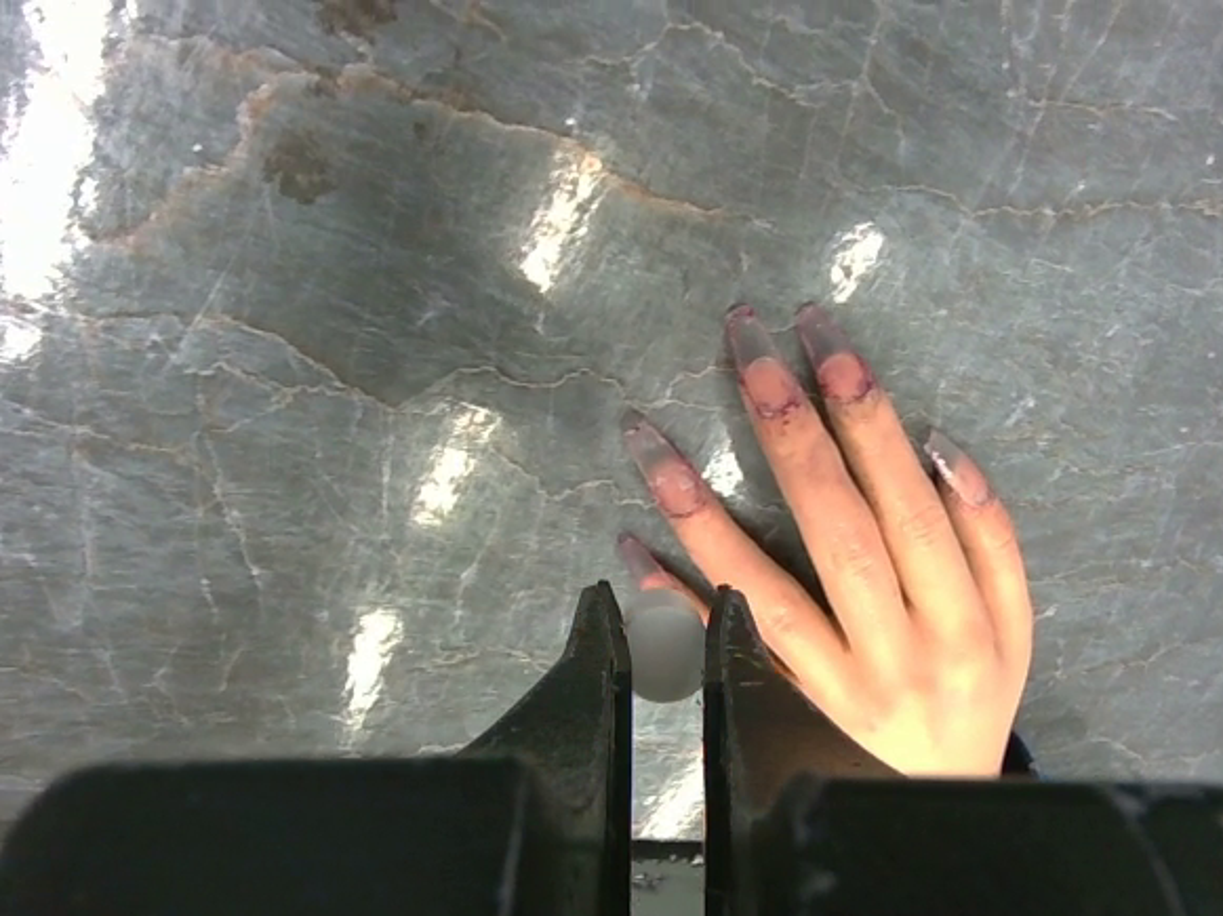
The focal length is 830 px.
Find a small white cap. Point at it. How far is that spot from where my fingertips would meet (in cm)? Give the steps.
Where the fingertips would meet: at (676, 611), depth ≈ 14.9 cm
Small white cap: at (666, 636), depth ≈ 13.5 cm
Forward = object depth − fingertip depth = 13.5 − 14.9 = -1.4 cm
Right of the fingertips ≈ -0.2 cm
Down from the fingertips ≈ 0.2 cm
Distance = √(forward² + right² + down²) = √((-1.4)² + (-0.2)² + 0.2²) = 1.4 cm
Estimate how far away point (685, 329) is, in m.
0.17
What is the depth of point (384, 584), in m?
0.18
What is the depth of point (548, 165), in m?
0.15
